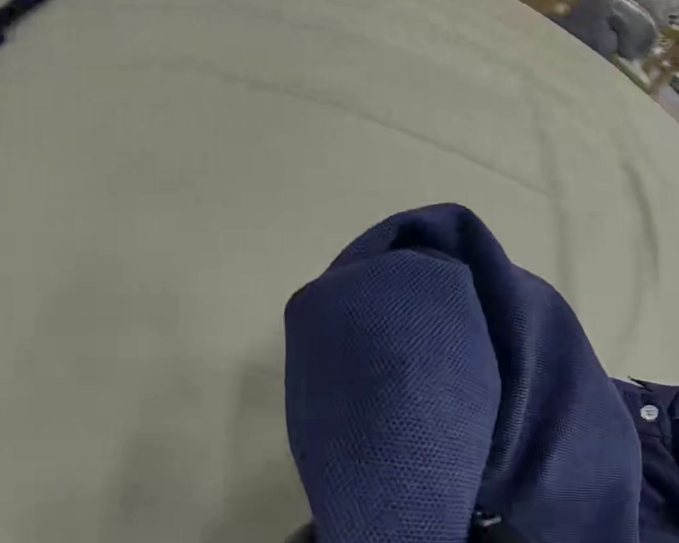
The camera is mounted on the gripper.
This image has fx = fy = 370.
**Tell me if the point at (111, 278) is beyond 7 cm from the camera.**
Yes.

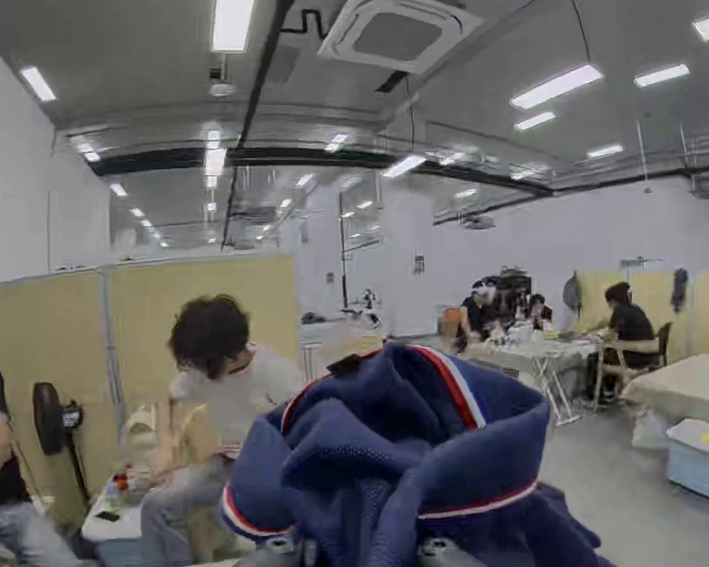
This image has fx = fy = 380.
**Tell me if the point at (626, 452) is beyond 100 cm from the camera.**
Yes.

